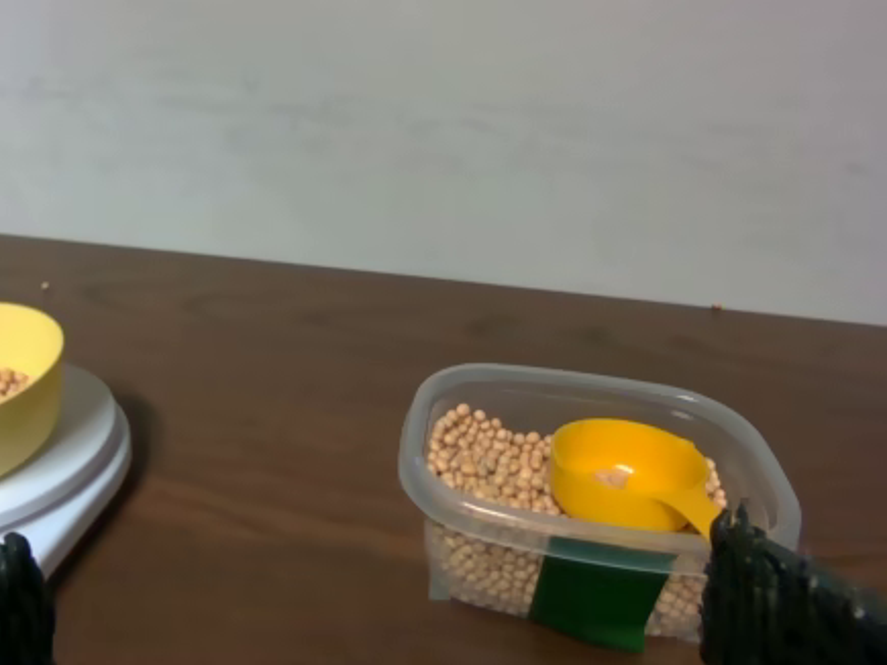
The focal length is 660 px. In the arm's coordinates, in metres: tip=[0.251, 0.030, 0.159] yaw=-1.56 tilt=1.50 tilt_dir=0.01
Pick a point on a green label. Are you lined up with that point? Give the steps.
Green label: at (602, 594)
Where the gripper would land if lowered straight down: below the picture
Gap right in the picture: about 0.098 m
Gap up in the picture: about 0.120 m
Picture right, in the arm's axes = (cos(yaw), sin(yaw)) = (cos(-1.56), sin(-1.56)) = (0.011, -1.000)
Picture up, in the arm's axes = (-sin(yaw), cos(yaw)) = (1.000, 0.011)
Move = gap right * picture right + gap up * picture up = 0.098 * (0.011, -1.000) + 0.120 * (1.000, 0.011) = (0.121, -0.097) m
Target = tip + move = (0.251, 0.030) + (0.121, -0.097) = (0.372, -0.067) m
Distance to move = sqrt(0.121^2 + (-0.097)^2) = 0.155 m
Lined up (within 0.02 m)? 0.155 >= 0.02, so no
